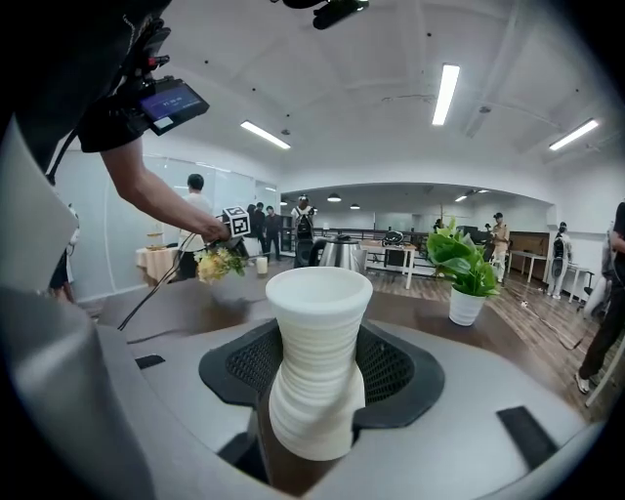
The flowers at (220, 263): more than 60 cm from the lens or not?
No.
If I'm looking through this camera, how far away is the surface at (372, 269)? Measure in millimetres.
Approximately 3421 mm.
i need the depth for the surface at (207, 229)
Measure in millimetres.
Approximately 376 mm.
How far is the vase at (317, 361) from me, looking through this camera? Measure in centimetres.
Approximately 7.3 cm.
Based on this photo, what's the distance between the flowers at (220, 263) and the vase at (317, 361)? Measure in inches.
Approximately 17.5 in.
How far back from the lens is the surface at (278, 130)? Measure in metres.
Approximately 3.022 m.
